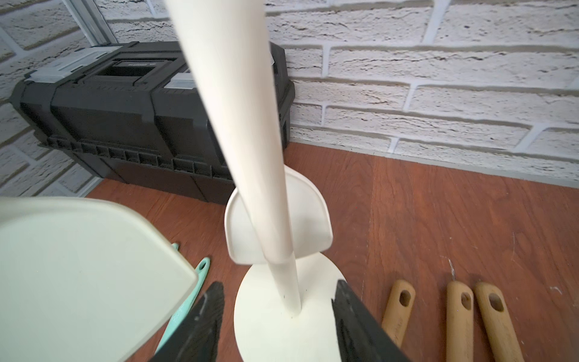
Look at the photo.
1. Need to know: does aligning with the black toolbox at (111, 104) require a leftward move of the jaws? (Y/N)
Y
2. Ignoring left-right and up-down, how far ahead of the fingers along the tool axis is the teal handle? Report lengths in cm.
about 12.6 centimeters
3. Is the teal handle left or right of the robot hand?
left
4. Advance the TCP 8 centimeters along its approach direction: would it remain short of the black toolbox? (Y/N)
Y
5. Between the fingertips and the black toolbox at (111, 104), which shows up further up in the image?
the black toolbox at (111, 104)
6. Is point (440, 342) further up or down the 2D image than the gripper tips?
down
